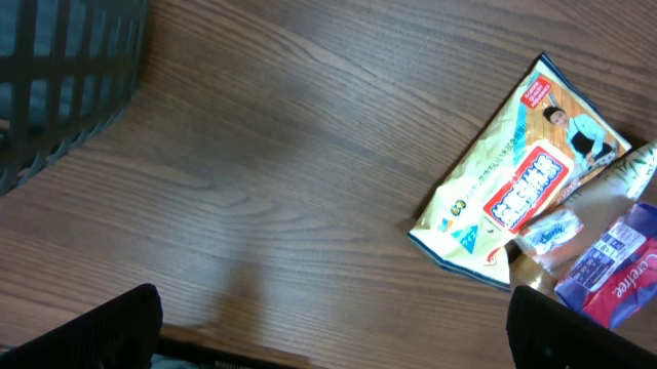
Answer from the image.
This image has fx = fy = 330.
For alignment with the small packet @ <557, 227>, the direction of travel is right.
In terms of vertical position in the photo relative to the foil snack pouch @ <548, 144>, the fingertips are further down.
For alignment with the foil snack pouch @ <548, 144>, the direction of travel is right.
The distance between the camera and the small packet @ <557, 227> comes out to 32.4 cm.
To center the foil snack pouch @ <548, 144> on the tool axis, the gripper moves 21.7 cm right and 3.5 cm down.
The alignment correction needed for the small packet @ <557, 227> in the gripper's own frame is 22.3 cm right and 10.7 cm down.
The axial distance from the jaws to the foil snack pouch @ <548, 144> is 24.3 cm.
